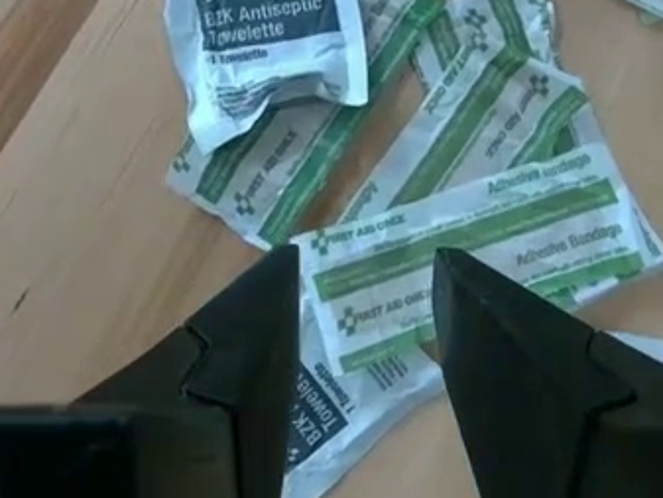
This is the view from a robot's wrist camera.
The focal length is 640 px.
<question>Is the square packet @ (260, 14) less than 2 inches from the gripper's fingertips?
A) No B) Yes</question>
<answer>A) No</answer>
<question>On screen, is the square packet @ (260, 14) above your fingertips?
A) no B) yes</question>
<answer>B) yes</answer>
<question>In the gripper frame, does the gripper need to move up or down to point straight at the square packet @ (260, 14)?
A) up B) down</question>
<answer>A) up</answer>
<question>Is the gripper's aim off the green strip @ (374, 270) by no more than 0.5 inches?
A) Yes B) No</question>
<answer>B) No</answer>
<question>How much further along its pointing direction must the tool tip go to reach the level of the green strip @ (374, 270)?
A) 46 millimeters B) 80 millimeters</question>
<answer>A) 46 millimeters</answer>
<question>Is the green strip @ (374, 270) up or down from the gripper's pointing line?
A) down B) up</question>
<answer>A) down</answer>
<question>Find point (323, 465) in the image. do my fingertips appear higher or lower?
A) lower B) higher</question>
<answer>B) higher</answer>
